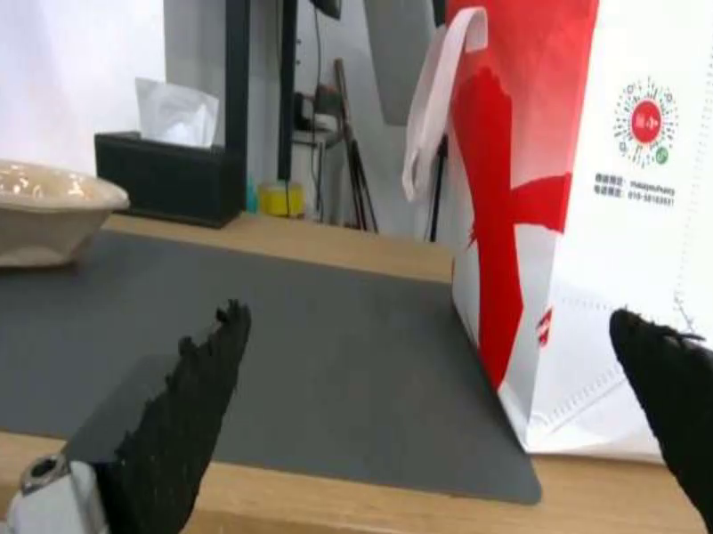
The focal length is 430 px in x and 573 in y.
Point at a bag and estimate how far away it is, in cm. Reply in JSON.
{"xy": [642, 205], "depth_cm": 31.7}
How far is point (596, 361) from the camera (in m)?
0.35
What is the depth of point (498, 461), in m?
0.37
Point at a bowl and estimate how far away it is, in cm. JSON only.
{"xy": [28, 214], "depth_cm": 43.9}
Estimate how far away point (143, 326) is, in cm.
44.9
